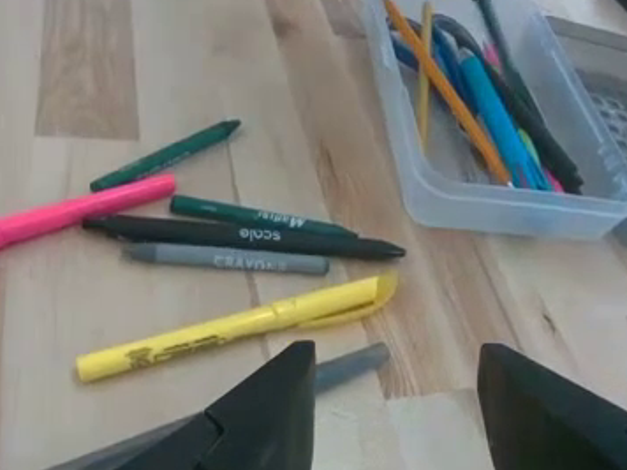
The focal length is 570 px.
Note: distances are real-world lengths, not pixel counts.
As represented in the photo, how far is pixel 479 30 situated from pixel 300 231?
10.12 inches

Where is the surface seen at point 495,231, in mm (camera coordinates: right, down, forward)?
(98, -2, 305)

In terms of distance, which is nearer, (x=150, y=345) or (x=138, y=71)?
(x=150, y=345)

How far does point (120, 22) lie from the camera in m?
0.345

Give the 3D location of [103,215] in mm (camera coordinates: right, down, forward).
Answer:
(-90, -8, 251)

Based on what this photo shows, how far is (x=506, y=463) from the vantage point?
8.8 centimetres

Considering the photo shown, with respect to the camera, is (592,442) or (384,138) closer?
(592,442)

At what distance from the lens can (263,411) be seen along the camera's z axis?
75 mm

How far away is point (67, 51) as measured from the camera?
1.037 feet

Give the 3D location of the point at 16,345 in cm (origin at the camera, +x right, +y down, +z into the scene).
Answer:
(-10.6, 4.0, 20.8)

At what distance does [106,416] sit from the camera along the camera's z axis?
20.0 cm

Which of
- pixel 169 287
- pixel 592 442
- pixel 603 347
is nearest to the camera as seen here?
pixel 592 442

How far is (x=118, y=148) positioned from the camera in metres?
0.281

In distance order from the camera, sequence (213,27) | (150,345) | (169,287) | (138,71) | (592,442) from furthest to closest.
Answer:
(213,27) > (138,71) > (169,287) > (150,345) > (592,442)

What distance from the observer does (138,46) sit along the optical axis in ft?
1.101

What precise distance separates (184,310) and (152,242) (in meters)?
0.036

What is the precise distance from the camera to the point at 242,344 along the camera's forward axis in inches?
9.07

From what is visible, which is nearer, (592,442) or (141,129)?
(592,442)

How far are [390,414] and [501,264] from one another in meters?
0.114

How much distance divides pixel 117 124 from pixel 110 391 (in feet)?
0.465

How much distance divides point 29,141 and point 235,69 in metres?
0.125

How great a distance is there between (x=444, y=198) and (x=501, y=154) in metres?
0.078

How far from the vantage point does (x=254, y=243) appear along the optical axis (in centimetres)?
25.8
